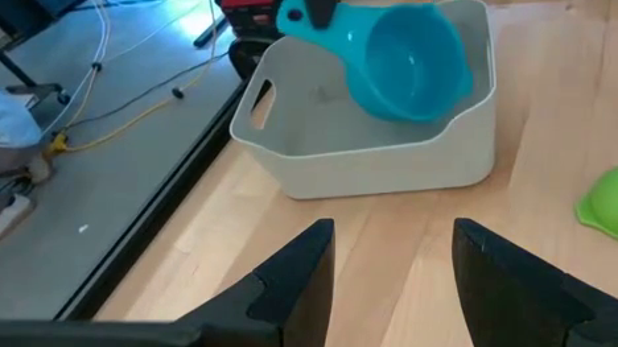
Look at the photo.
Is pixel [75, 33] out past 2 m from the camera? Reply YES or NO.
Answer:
YES
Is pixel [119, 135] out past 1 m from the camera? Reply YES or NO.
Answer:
YES
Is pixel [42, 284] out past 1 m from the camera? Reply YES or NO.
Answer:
YES
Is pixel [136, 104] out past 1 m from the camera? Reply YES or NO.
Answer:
YES
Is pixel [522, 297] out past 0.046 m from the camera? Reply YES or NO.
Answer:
YES
